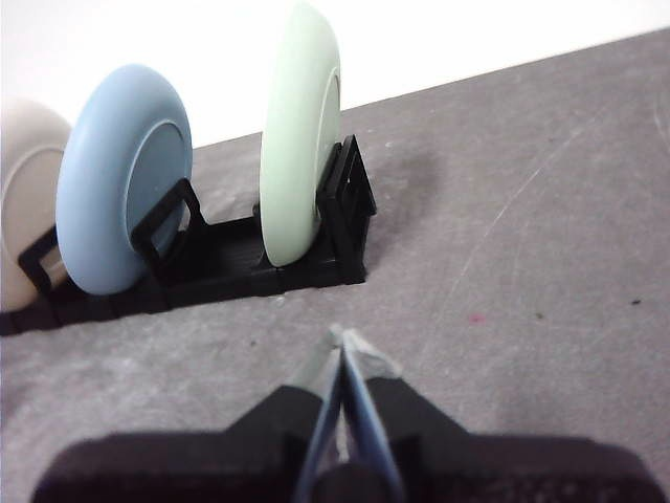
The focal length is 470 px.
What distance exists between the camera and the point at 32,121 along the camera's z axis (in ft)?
1.39

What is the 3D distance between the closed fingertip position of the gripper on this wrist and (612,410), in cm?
16.5

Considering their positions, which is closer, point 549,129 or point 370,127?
point 549,129

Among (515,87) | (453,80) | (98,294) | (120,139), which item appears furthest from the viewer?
(453,80)

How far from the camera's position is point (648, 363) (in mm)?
239

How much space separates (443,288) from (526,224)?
89mm

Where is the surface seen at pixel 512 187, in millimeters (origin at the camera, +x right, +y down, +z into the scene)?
(148, -55, 414)

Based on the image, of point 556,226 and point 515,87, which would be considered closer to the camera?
point 556,226

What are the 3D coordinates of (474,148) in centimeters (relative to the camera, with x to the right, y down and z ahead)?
(13.9, -10.8, 50.2)

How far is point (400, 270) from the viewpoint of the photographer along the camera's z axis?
1.200 feet

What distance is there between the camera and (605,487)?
54 mm

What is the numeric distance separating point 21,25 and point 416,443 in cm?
95.2

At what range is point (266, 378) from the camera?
309mm

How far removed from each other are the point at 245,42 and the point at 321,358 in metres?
0.72

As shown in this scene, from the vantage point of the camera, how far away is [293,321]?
0.35 meters

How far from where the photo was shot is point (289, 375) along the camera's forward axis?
30.7 cm

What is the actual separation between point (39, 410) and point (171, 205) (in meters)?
0.19

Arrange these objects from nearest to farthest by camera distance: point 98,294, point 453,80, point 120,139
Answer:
point 120,139, point 98,294, point 453,80

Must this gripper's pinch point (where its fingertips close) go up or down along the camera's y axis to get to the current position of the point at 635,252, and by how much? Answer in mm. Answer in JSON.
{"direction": "up", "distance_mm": 25}

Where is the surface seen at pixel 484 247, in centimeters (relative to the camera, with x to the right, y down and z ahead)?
(10.6, -0.2, 35.6)

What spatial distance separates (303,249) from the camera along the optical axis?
349 millimetres

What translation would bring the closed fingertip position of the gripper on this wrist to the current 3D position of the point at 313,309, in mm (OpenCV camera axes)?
(-23, 19, 224)

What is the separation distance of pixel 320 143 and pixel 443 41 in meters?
0.46

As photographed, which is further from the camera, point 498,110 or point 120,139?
point 498,110

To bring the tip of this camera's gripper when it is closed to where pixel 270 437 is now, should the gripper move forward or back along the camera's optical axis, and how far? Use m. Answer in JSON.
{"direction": "back", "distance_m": 0.076}

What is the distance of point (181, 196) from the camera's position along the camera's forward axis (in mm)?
456

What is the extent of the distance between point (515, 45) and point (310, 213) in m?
0.51
